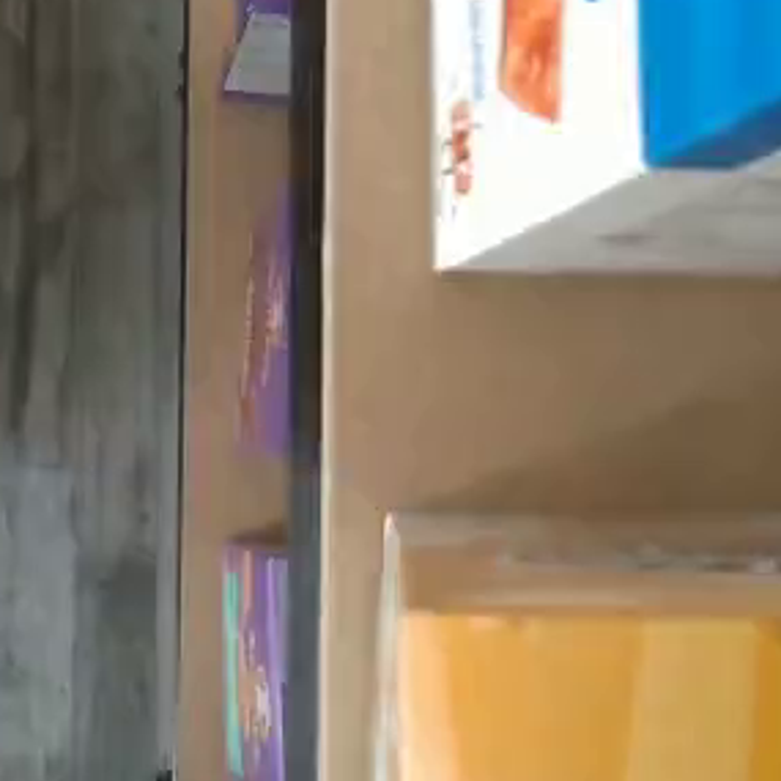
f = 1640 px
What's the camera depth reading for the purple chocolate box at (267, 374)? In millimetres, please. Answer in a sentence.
The distance between the camera and the purple chocolate box at (267, 374) comes out to 832 mm.

